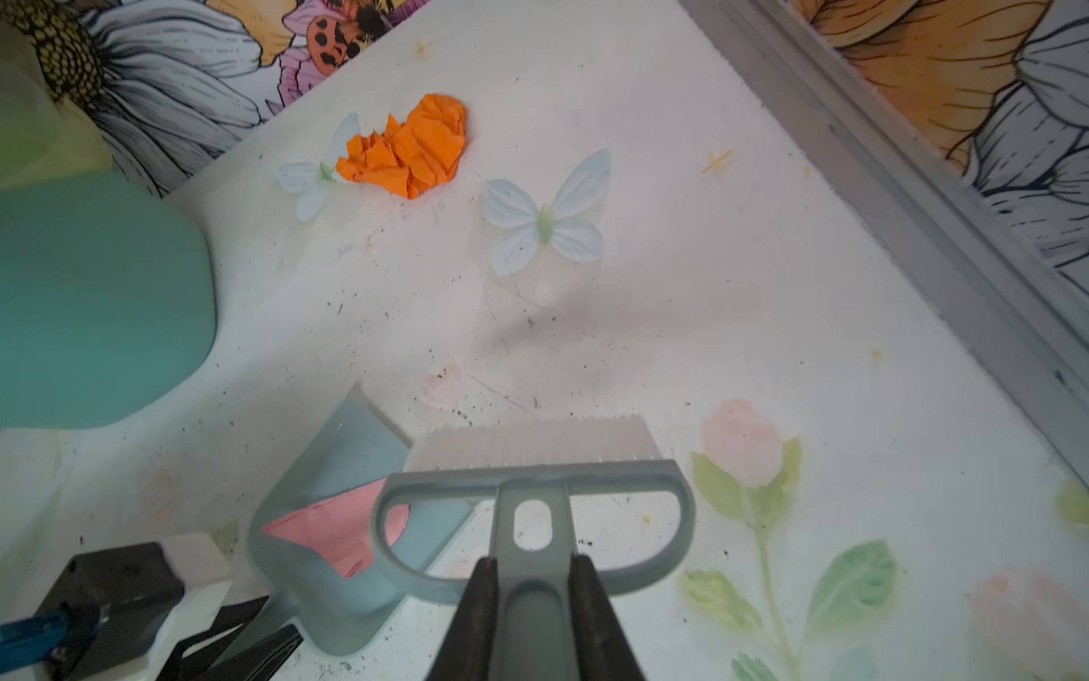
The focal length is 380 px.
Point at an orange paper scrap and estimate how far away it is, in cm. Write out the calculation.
Position in the image: (406, 159)
Edges: (357, 182), (465, 122)
Size in the image = sqrt((465 - 357)^2 + (182 - 122)^2) = 124 px
Actual size: about 10.5 cm
Depth = focal length * actual size / size in the image = 380 * 10.5 / 124 = 32.2 cm
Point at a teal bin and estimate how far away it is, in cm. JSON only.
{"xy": [108, 296], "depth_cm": 28.6}
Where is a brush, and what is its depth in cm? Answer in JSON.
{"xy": [531, 594], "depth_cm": 7.9}
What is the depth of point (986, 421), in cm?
19.0
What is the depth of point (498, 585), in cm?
8.0
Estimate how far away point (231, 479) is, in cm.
31.8
